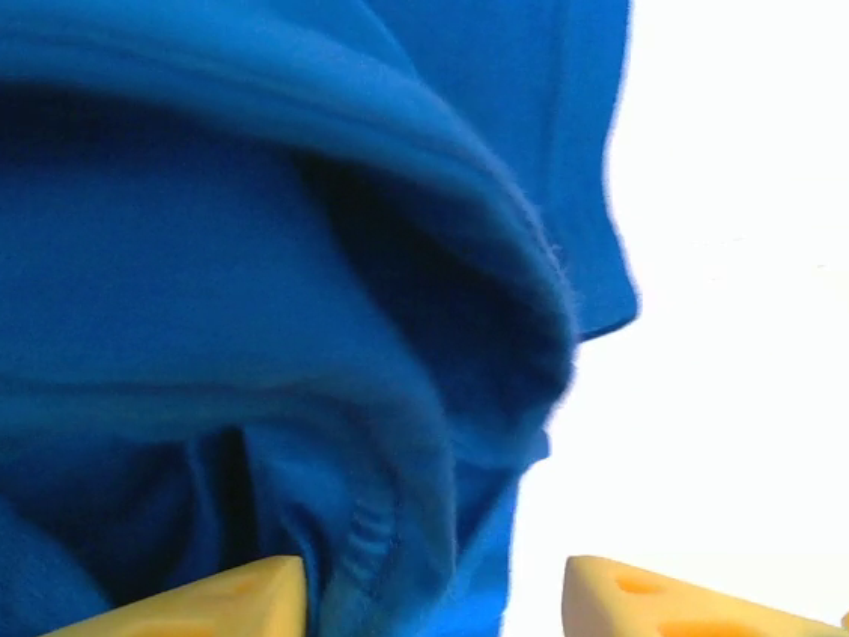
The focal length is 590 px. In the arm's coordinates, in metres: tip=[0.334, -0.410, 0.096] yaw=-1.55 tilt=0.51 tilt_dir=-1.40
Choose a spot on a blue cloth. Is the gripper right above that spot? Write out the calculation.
Blue cloth: pixel (182, 297)
Where the gripper would land: (434, 587)
Error right in the picture ≈ -0.029 m
Error up in the picture ≈ 0.050 m
Picture right, in the arm's axes = (cos(yaw), sin(yaw)) = (cos(-1.55), sin(-1.55)) = (0.021, -1.000)
Picture up, in the arm's axes = (-sin(yaw), cos(yaw)) = (1.000, 0.021)
Move = error right × picture right + error up × picture up = -0.029 × (0.021, -1.000) + 0.050 × (1.000, 0.021) = (0.049, 0.030) m
Goal = tip + move = (0.334, -0.410) + (0.049, 0.030) = (0.383, -0.380) m
Length of the move = √(0.049² + 0.030²) = 0.057 m
Lined up (within 0.02 m)? 0.057 ≥ 0.02, so no
